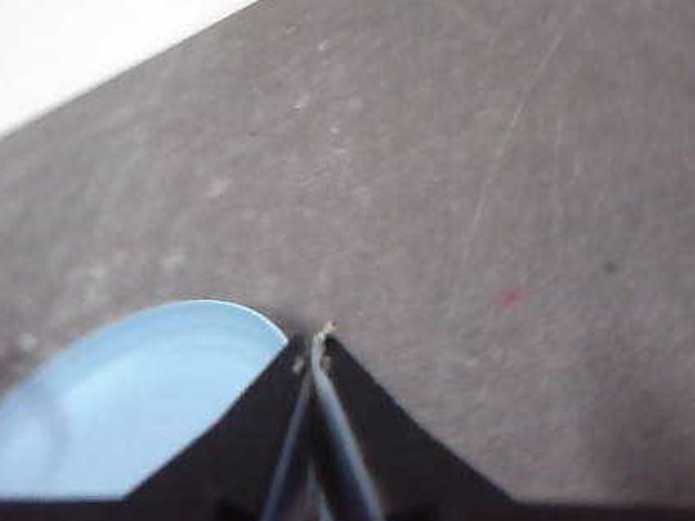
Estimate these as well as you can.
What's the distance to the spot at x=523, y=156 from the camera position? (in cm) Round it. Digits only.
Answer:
35
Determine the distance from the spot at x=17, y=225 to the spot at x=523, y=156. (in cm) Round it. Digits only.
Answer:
42
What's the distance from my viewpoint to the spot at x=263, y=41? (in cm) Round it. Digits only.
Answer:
64
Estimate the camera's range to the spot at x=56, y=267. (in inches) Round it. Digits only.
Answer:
20
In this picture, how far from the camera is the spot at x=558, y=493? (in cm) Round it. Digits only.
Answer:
23
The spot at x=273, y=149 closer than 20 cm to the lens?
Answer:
no
